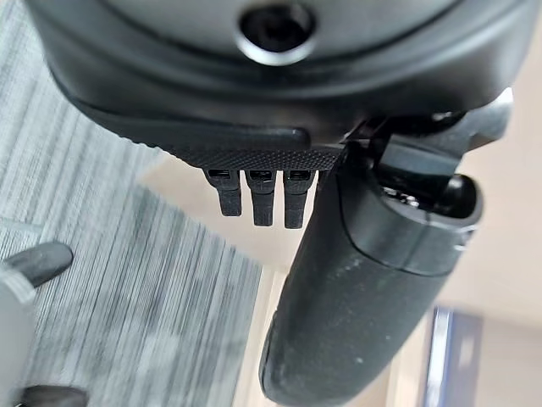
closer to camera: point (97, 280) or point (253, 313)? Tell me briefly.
Point (97, 280), by the look of it.

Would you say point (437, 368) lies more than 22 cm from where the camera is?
Yep.

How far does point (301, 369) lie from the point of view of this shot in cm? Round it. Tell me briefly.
It's roughly 8 cm from the lens.

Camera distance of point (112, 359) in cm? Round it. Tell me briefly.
Maybe 56 cm.

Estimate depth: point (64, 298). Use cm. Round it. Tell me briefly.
51 cm from the camera.

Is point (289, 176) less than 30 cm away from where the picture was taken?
Yep.

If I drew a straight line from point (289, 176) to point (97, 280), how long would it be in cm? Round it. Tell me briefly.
About 60 cm apart.

